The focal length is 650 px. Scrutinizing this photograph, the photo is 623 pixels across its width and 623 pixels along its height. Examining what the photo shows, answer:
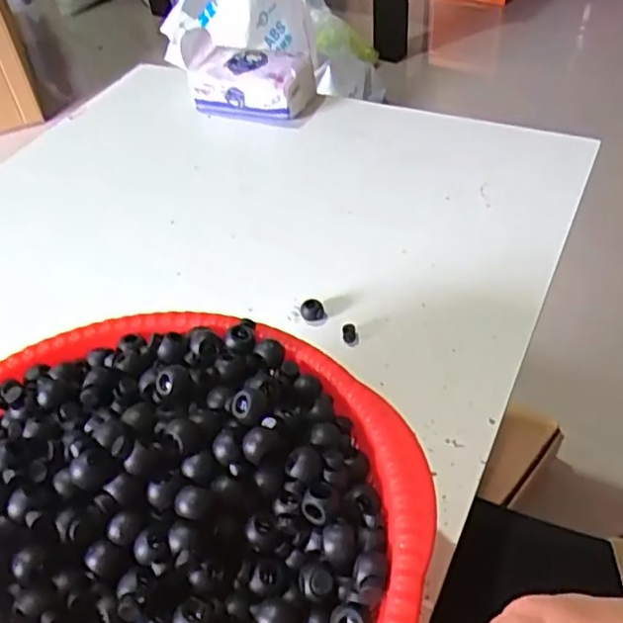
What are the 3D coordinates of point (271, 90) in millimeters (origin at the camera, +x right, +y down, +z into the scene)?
(-38, -207, 605)

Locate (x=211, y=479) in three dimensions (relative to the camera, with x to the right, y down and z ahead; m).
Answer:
(-0.042, 0.070, 0.268)

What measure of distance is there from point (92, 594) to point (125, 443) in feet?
0.189

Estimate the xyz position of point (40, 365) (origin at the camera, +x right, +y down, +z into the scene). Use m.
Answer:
(-0.135, 0.027, 0.321)

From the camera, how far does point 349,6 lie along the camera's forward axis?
241.6 centimetres

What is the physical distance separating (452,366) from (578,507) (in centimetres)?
59.5

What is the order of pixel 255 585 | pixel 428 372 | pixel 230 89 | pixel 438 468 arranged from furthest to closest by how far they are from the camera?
pixel 230 89 > pixel 428 372 > pixel 438 468 > pixel 255 585

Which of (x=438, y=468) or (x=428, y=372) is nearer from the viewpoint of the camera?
(x=438, y=468)

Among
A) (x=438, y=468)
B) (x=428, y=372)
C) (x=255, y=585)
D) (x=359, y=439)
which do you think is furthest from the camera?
(x=428, y=372)

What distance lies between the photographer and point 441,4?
2.133m

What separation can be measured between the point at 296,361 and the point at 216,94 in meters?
0.407

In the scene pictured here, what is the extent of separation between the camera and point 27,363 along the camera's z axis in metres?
0.321

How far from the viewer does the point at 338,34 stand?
1759 mm

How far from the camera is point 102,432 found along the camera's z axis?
269 millimetres

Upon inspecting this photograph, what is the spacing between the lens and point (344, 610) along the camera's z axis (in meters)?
0.242

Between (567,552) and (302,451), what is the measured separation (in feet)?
0.720

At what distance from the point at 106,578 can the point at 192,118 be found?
51.6cm

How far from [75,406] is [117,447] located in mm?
48

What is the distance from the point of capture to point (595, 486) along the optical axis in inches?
34.87

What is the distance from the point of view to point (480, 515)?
0.402m

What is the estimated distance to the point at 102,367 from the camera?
0.311 m

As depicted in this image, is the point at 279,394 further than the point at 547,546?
No

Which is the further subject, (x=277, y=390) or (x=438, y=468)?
(x=438, y=468)
